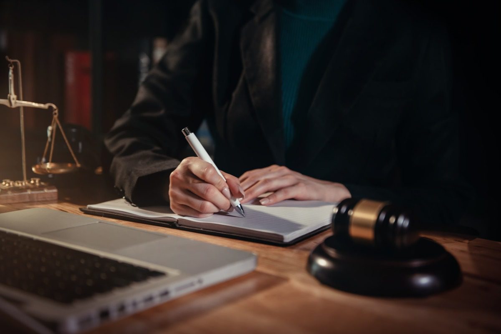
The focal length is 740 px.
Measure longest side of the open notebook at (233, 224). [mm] I'd say 328 mm.
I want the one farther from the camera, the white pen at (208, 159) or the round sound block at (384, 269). Looks like the white pen.
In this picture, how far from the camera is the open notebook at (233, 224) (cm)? Close to 94.4 cm.
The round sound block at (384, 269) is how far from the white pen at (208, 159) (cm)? Roughly 35.8 cm.
